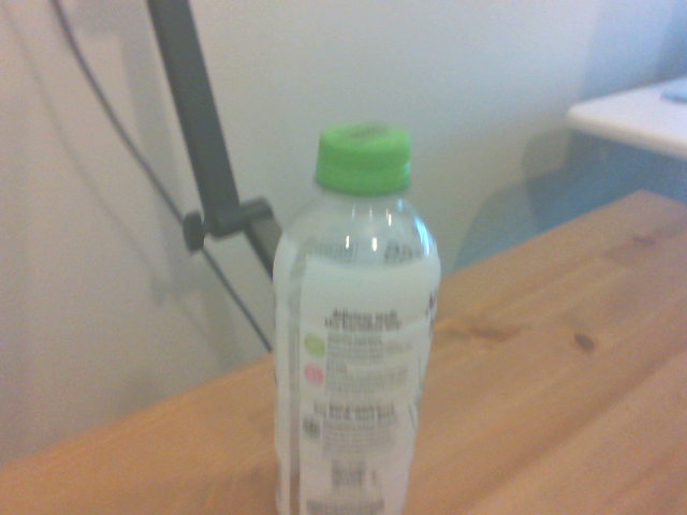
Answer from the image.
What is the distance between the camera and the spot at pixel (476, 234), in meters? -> 1.012 m
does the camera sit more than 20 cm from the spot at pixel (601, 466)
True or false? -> true
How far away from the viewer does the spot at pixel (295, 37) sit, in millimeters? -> 634 mm
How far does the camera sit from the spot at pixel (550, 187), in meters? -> 1.103 m
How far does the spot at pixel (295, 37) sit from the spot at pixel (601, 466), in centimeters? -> 47.3 cm
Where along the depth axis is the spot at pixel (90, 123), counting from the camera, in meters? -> 0.548 m
